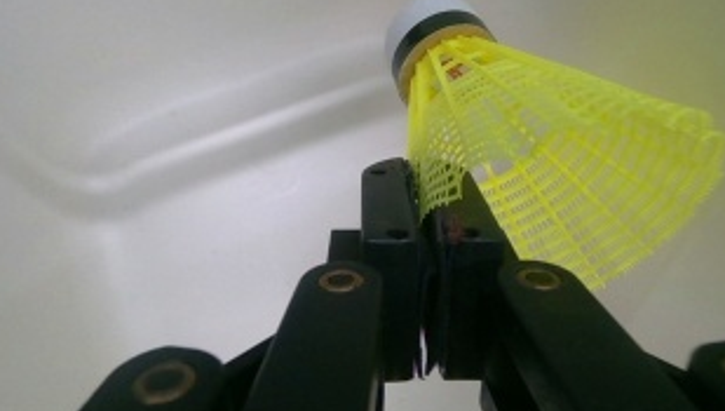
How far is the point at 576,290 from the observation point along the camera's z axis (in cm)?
7.5

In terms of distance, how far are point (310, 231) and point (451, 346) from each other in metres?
0.129

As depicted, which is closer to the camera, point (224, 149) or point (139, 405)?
point (139, 405)

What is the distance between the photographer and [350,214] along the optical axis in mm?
211

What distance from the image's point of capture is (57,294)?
8.08 inches

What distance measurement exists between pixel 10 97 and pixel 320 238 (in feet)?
0.419

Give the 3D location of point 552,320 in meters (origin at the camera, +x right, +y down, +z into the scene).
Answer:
(0.026, 0.016, 0.068)

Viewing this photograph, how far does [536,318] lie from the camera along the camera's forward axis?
0.223 feet

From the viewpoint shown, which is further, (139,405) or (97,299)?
(97,299)

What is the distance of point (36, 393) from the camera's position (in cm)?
19.8

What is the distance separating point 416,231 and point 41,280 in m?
0.181

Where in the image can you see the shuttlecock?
(545, 158)

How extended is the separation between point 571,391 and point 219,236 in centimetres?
17.6

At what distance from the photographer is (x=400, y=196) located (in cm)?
10.3

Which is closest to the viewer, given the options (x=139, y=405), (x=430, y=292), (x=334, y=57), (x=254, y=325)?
(x=139, y=405)

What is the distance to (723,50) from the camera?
22.4 centimetres

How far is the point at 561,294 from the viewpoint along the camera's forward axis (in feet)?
0.242

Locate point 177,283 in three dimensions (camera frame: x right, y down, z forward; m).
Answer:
(-0.074, 0.031, 0.207)
